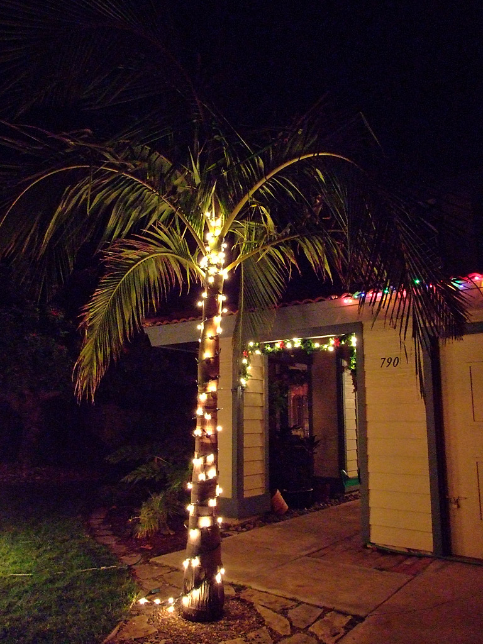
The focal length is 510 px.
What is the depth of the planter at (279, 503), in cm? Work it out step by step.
Endpoints: (275, 491), (287, 512)
Actual size ≈ 37.2 cm
Apparent size = √((287 − 275)² + (512 − 491)²) = 24 px
Distance = focal length × actual size ÷ apparent size = 510 × 37.2 ÷ 24 = 790.5 cm
